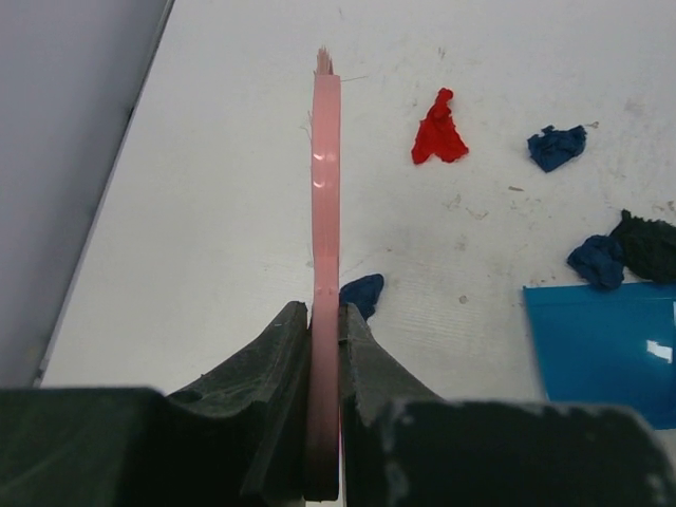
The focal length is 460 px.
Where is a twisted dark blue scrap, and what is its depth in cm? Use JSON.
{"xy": [555, 147], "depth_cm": 38.8}
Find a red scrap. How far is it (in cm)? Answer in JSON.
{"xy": [436, 142], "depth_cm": 41.9}
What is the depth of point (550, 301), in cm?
37.5
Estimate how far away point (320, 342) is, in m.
0.113
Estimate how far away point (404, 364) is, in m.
0.383
